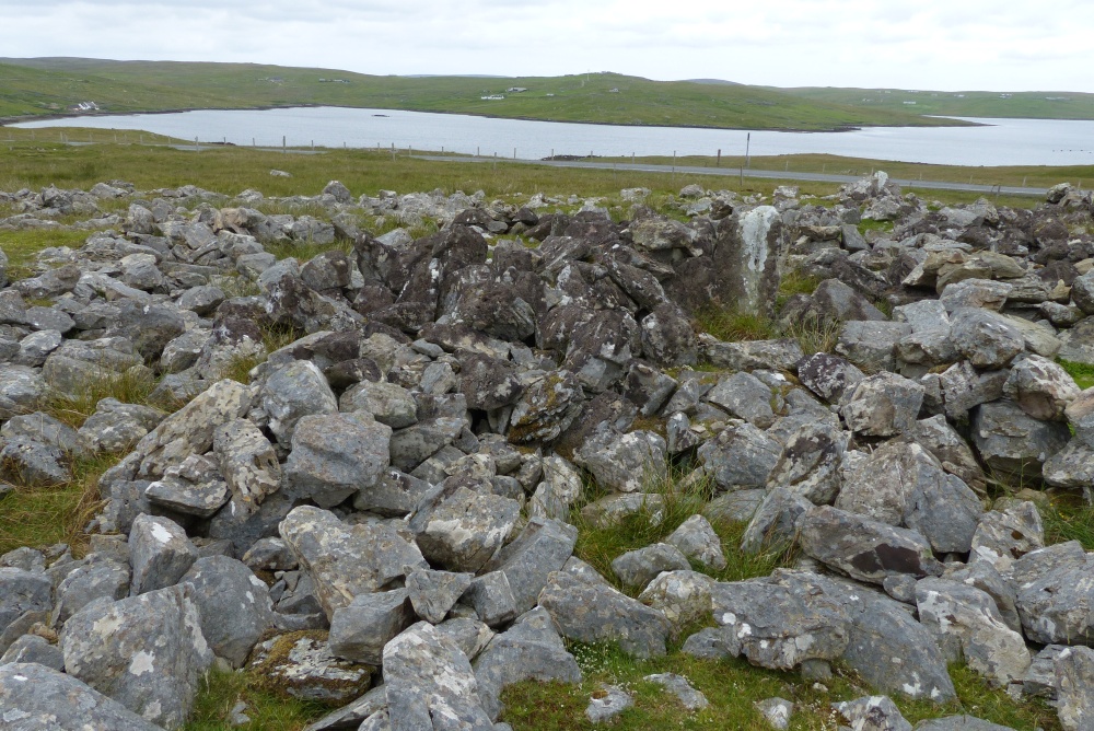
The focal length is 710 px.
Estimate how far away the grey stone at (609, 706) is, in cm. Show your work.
Edge pixels: (587, 717), (624, 691)
Real span ≈ 28.2 cm
Span in pixels = sqrt((624 - 587)^2 + (717 - 691)^2) = 45 px
Depth = focal length * real span / span in pixels = 710 * 28.2 / 45 = 444.9 cm
